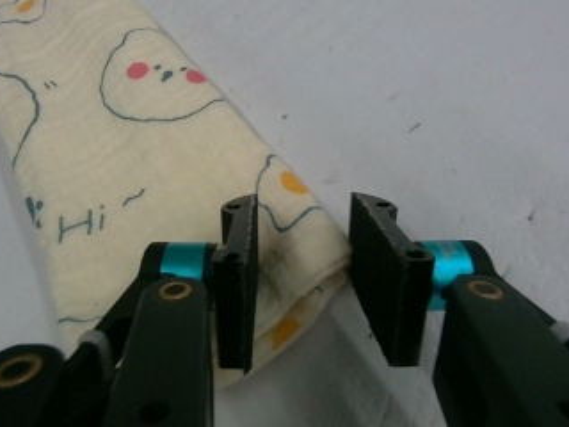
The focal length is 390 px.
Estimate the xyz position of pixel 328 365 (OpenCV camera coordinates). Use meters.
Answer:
(0.011, 0.038, 0.098)

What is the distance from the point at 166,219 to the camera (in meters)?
0.102

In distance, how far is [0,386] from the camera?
0.159 ft

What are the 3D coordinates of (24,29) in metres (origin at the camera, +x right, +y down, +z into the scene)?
(-0.117, -0.083, 0.167)

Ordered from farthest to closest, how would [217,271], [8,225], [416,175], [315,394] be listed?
1. [8,225]
2. [416,175]
3. [315,394]
4. [217,271]

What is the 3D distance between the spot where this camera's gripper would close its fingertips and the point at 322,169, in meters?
0.025

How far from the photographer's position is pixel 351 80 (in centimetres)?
13.9

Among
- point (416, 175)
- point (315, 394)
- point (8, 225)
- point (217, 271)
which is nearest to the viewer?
point (217, 271)

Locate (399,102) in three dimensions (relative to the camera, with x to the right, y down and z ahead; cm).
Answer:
(3.8, -3.7, 13.1)

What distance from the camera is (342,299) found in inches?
3.67

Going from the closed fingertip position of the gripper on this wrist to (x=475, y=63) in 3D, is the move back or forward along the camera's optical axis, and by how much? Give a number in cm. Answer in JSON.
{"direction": "forward", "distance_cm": 2.0}

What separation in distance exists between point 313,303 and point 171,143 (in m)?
0.064

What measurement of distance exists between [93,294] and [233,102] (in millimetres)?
85

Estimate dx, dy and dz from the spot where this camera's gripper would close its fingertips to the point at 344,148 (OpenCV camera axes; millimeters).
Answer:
(16, -27, 14)

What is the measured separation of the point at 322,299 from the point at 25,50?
165 millimetres

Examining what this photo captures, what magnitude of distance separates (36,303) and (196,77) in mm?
92

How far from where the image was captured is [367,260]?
0.275ft

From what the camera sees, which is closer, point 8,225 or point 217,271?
point 217,271

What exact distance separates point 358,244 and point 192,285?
39mm

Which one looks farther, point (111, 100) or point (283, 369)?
point (111, 100)

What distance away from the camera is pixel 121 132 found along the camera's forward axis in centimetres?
12.2

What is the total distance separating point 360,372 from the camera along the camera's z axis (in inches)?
3.77

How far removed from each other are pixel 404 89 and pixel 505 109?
0.031 m

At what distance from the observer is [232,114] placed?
0.118 meters

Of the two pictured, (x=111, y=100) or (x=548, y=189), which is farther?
(x=111, y=100)

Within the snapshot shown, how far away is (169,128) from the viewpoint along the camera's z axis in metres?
0.118

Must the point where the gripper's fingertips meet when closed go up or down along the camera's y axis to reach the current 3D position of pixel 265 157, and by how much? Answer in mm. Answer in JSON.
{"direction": "up", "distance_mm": 22}
